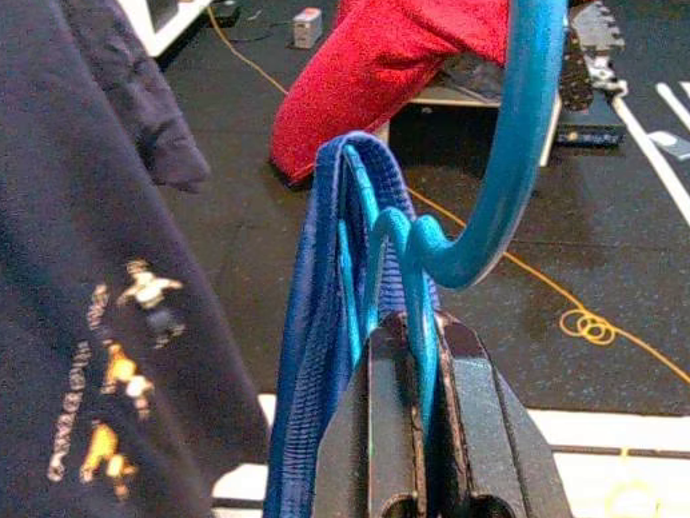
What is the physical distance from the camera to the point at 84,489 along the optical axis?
0.369 m

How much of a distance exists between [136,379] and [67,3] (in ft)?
0.847

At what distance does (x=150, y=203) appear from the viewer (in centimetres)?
37.9

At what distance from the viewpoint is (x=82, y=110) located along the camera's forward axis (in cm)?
30.3

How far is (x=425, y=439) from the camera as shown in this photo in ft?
0.253

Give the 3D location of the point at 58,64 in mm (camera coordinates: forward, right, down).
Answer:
(285, -148, -101)

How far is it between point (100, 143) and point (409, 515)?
1.025 ft

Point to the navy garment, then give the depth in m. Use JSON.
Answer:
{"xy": [76, 345], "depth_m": 0.347}

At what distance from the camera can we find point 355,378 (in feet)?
0.270

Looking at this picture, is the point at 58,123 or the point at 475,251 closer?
the point at 475,251

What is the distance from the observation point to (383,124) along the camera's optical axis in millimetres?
1308

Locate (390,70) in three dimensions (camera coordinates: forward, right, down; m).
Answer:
(1.174, 0.100, -0.413)

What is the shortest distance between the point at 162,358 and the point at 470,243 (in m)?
0.428

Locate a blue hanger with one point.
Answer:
(523, 143)

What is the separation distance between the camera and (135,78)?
1.181 feet

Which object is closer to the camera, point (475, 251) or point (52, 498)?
point (475, 251)

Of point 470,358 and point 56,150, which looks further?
point 56,150

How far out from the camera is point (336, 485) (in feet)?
0.222

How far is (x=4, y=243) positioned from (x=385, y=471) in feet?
0.900
